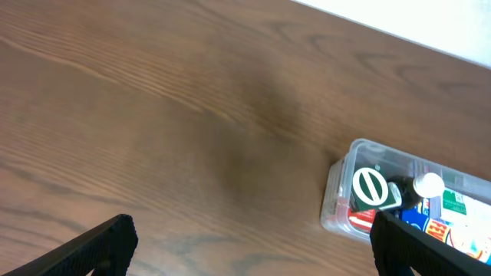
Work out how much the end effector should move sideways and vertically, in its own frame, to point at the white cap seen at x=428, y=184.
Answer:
right by 23.6 centimetres, down by 12.2 centimetres
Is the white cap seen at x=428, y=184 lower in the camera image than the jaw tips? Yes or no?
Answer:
no
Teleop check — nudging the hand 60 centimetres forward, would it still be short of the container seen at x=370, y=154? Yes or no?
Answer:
no
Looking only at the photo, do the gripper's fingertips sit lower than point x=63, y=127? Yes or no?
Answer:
yes
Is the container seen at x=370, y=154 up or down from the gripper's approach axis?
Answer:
down
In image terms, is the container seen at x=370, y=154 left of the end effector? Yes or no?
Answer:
no
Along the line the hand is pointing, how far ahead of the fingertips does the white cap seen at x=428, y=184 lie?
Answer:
19.1 centimetres
